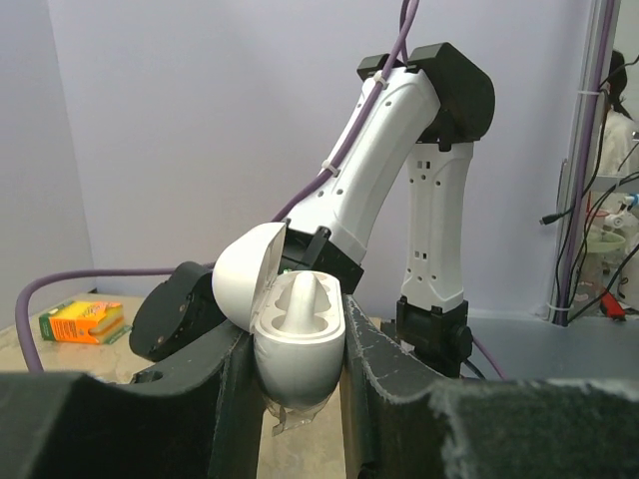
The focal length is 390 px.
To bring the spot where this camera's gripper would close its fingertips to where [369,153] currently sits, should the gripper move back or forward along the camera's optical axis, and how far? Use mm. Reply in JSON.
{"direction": "forward", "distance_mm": 177}

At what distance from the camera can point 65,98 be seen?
0.84 meters

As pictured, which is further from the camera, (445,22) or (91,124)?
(91,124)

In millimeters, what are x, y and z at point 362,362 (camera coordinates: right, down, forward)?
(8, 26, 84)

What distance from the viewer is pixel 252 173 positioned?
2.639ft

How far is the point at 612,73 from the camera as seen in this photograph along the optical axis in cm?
63.6

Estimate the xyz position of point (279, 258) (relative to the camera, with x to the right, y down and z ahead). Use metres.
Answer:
(-0.015, 0.005, 0.126)

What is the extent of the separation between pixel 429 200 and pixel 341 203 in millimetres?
152

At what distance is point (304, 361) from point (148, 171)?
86.9cm

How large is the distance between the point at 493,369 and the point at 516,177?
0.35 m

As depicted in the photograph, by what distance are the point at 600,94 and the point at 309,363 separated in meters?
0.76

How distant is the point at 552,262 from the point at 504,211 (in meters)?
0.13

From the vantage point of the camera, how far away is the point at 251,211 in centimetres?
82.7

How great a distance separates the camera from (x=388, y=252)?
797mm

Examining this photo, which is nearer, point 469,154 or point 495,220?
point 469,154

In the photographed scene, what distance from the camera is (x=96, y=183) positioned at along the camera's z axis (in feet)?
2.89

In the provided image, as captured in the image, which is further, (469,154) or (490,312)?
(490,312)

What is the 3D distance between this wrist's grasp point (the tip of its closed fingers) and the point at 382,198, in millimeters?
213

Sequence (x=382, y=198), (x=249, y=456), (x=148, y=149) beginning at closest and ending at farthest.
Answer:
(x=249, y=456)
(x=382, y=198)
(x=148, y=149)

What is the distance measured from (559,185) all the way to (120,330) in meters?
0.85

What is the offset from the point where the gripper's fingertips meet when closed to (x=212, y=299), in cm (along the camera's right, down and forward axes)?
(-6.6, 1.3, 10.7)

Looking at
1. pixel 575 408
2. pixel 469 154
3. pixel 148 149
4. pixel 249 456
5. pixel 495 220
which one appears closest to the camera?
pixel 575 408

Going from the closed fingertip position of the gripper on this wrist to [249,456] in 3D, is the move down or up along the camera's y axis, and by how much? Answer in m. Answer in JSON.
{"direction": "down", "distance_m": 0.028}

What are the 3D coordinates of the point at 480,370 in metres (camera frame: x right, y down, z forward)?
(0.237, 0.196, 0.593)

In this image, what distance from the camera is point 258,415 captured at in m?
0.11

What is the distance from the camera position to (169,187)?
2.786 ft

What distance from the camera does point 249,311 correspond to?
95 mm
